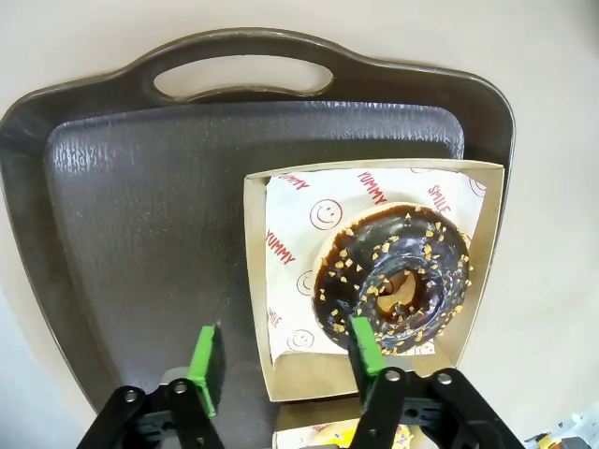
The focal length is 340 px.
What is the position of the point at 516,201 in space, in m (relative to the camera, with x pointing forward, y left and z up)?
(0.207, -0.159, 0.021)

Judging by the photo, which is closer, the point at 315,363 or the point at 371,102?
the point at 371,102

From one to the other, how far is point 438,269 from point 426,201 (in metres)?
0.04

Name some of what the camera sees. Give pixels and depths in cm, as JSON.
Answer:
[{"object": "cardboard box", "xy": [262, 308], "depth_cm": 18.9}, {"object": "chocolate donut", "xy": [394, 276], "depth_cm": 17.2}]

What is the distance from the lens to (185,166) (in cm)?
17.5

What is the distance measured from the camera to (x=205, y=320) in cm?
21.7

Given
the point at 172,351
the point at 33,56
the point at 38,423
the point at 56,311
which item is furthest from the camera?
the point at 38,423

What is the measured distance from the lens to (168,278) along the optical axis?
0.20m

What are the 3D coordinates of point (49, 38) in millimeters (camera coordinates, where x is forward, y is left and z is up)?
(137, 143, 112)

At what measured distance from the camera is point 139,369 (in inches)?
9.14

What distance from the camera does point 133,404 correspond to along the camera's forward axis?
8.6 centimetres

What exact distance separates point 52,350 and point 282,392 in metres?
0.20

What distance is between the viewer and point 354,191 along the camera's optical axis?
0.16 metres

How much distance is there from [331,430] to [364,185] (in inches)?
7.97

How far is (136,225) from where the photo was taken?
0.609ft

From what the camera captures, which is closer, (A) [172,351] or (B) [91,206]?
(B) [91,206]

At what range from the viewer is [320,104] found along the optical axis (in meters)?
0.17

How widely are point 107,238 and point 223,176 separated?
0.274 ft
